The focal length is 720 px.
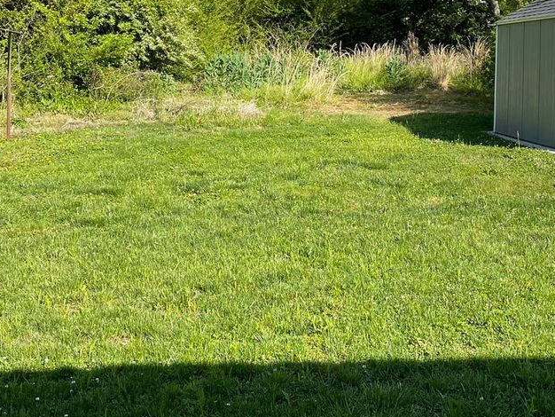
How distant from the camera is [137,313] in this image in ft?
13.0

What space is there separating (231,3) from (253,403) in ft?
57.6

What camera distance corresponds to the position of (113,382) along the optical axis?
3.21 meters

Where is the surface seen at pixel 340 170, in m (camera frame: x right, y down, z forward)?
(0.70, -0.42, 7.85)

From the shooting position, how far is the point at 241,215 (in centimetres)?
601

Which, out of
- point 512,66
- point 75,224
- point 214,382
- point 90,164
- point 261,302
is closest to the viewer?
point 214,382

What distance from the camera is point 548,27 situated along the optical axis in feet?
30.2

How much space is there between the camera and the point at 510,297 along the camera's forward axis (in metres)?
4.03

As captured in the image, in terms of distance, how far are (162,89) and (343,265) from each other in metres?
10.2

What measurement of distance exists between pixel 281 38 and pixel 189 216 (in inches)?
550

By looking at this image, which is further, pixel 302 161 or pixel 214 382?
pixel 302 161

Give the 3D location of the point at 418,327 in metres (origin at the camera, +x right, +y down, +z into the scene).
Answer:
(0.72, 0.60, 3.69)

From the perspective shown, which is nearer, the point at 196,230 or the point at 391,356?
the point at 391,356

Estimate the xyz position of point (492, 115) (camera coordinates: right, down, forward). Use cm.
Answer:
(399, -171, 1303)

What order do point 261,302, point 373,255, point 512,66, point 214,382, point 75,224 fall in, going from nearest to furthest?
point 214,382 → point 261,302 → point 373,255 → point 75,224 → point 512,66

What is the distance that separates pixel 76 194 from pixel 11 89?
5324 mm

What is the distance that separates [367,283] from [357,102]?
11071 mm

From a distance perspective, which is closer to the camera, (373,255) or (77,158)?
(373,255)

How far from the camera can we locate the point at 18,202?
6.55 meters

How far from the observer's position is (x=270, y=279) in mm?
4438

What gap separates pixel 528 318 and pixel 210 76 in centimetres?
1232

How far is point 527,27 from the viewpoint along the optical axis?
9864 millimetres

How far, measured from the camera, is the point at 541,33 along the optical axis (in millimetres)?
9439
